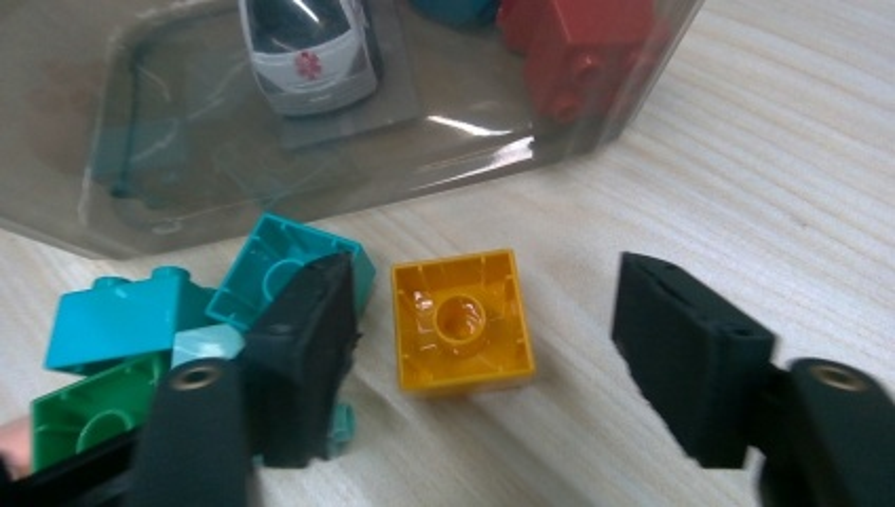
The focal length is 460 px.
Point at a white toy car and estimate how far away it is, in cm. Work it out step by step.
Position in the image: (315, 58)
Endpoints: (250, 58), (381, 58)
Size in pixels = 381 − 250 = 131 px
Physical size ≈ 4.3 cm
Depth = focal length × physical size ÷ size in pixels = 460 × 4.3 ÷ 131 = 15.1 cm
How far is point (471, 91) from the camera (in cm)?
16.8
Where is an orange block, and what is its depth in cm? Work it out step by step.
Position in the image: (461, 330)
Endpoints: (395, 333), (524, 315)
Size in pixels = √((524 − 395)² + (333 − 315)²) = 130 px
Physical size ≈ 3.2 cm
Depth = focal length × physical size ÷ size in pixels = 460 × 3.2 ÷ 130 = 11.3 cm
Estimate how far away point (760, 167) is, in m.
0.146
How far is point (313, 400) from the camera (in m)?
0.069
